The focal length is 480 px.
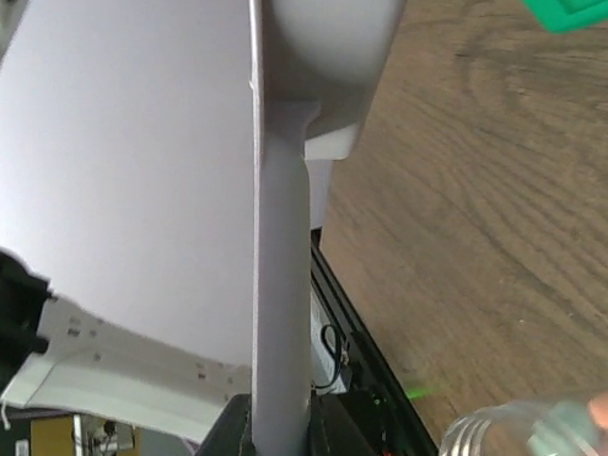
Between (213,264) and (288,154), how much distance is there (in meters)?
0.625

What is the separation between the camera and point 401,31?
1.412 feet

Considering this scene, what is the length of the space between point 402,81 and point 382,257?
0.164 meters

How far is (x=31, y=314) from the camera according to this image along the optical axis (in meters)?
0.308

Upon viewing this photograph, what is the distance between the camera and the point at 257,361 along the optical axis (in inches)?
2.97

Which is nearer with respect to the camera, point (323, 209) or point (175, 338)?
point (323, 209)

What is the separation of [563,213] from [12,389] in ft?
1.135

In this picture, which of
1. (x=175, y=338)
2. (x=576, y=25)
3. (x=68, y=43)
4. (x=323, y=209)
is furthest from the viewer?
(x=175, y=338)

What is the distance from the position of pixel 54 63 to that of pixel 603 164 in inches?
20.46

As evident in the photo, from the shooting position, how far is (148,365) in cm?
33.9

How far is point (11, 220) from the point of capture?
0.578 meters

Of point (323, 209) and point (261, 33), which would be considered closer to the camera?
point (261, 33)

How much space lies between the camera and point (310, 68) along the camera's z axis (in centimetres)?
9.0

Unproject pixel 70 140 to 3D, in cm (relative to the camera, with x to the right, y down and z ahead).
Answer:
(-27.7, -10.4, 55.4)

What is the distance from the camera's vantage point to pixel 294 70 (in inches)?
3.56

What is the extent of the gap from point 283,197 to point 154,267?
62.5 centimetres

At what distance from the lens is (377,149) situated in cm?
48.1

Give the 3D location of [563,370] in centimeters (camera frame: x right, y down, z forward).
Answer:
(14.3, 7.9, 26.8)

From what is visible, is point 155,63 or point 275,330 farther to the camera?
point 155,63

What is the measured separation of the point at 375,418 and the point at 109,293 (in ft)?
1.374

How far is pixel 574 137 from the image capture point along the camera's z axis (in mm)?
260

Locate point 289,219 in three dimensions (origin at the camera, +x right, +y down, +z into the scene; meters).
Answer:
(-0.003, -0.001, 0.082)

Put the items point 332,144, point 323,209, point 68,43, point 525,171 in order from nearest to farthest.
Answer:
point 332,144 < point 525,171 < point 68,43 < point 323,209
